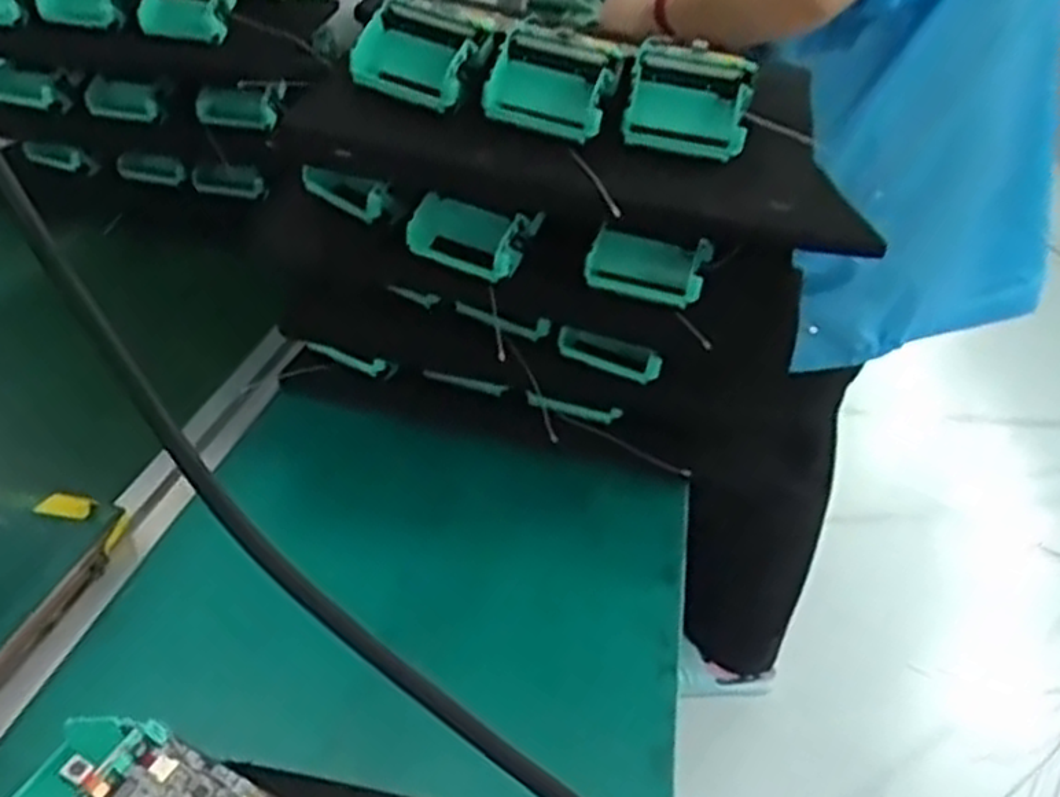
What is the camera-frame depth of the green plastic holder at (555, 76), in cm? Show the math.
Edges: (496, 59), (615, 92)
Actual span parallel to the image plane: about 7.1 cm
Apparent span = sqrt((615 - 496)^2 + (92 - 59)^2) = 123 px
Focal length: about 960 px
Distance = focal length * actual span / apparent span = 960 * 7.1 / 123 = 55.4 cm
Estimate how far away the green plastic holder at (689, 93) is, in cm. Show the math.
Edges: (631, 77), (751, 100)
Actual span parallel to the image plane: about 7.0 cm
Apparent span = sqrt((751 - 631)^2 + (100 - 77)^2) = 122 px
Distance = focal length * actual span / apparent span = 960 * 7.0 / 122 = 55.1 cm
